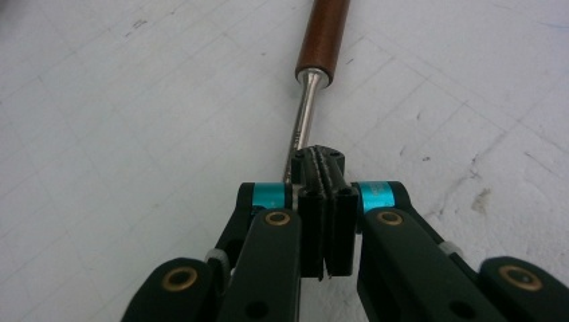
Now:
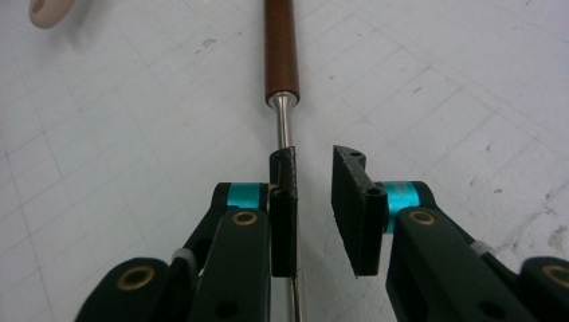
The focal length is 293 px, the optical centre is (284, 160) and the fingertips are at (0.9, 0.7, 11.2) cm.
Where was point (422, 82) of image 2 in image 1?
[355, 53]
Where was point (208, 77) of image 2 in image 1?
[138, 60]
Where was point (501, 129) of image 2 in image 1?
[431, 96]
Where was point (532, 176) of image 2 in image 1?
[459, 141]
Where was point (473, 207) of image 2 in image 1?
[401, 176]
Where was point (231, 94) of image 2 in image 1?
[162, 76]
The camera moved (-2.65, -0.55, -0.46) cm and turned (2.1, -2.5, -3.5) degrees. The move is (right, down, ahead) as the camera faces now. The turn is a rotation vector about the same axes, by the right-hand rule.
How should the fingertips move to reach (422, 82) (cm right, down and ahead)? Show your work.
In image 1: (355, 53)
Lens distortion: small
With the camera's turn undone = (355, 53) rotated by (-2.1, 2.5, 3.5) degrees = (374, 69)
Disparity in x = 374 - 422 = -48 px
Pixels from centre = 374 - 284 = 90 px
Depth = (focal length · move right - pixels from centre · move ahead) / disparity = (293 · (-2.65) - 90 · (-0.46)) / (-48) = (-776.45 - (-41.4)) / (-48) = -735.05 / (-48) = 15.3 cm
Right of the camera = (x - centre x) · depth / focal length = (422 - 284) · 15.3 / 293 = 7.2 cm
Down from the camera = (y - centre y) · depth / focal length = (82 - 160) · 15.3 / 293 = -4.1 cm
Offset = (right, down, depth) - fingertips = (7.2, -4.1, 15.3) - (0.9, 0.7, 11.2) = (6.3, -4.8, 4.1) cm
Between the fingers? no
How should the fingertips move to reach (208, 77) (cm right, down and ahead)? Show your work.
In image 1: (138, 60)
Lens distortion: small
With the camera's turn undone = (138, 60) rotated by (-2.1, 2.5, 3.5) degrees = (161, 66)
Disparity in x = 161 - 208 = -47 px
Pixels from centre = 161 - 284 = -123 px
Depth = (focal length · move right - pixels from centre · move ahead) / disparity = (293 · (-2.65) - (-123) · (-0.46)) / (-47) = (-776.45 - 56.58) / (-47) = -833.03 / (-47) = 17.7 cm
Right of the camera = (x - centre x) · depth / focal length = (208 - 284) · 17.7 / 293 = -4.6 cm
Down from the camera = (y - centre y) · depth / focal length = (77 - 160) · 17.7 / 293 = -5.0 cm
Offset = (right, down, depth) - fingertips = (-4.6, -5.0, 17.7) - (0.9, 0.7, 11.2) = (-5.5, -5.7, 6.5) cm
Between the fingers? no
